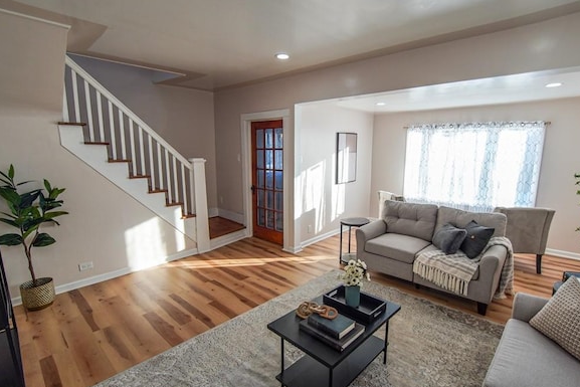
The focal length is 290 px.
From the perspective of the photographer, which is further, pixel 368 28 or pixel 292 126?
pixel 292 126

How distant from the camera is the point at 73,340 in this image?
253cm

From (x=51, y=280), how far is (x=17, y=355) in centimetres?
127

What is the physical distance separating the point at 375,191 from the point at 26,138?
5729 mm

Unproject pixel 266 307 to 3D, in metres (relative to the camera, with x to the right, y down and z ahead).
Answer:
(-0.23, 1.17, 2.99)

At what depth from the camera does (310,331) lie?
184 centimetres

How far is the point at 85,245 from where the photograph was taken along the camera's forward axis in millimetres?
3476

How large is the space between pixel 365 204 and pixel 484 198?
2.26m

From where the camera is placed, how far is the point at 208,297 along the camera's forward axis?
10.6 feet

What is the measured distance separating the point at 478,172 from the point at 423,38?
3.32 metres

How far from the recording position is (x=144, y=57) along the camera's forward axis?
3508 millimetres

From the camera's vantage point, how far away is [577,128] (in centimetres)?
415

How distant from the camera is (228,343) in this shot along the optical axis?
2.44 m

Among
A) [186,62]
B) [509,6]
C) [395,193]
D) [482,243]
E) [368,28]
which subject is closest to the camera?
[509,6]

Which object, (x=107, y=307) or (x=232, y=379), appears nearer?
(x=232, y=379)

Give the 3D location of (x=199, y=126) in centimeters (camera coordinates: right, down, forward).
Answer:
(-170, -127, 564)

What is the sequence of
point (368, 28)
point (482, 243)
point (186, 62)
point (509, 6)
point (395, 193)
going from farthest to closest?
1. point (395, 193)
2. point (186, 62)
3. point (482, 243)
4. point (368, 28)
5. point (509, 6)

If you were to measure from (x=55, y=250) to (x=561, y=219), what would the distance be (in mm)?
6864

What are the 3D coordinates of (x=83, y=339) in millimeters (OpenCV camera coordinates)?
(-1747, 1242, 2538)

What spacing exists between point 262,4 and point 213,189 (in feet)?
14.1

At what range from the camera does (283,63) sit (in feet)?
11.8

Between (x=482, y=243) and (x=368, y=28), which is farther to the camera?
(x=482, y=243)

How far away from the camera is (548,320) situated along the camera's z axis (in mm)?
1745
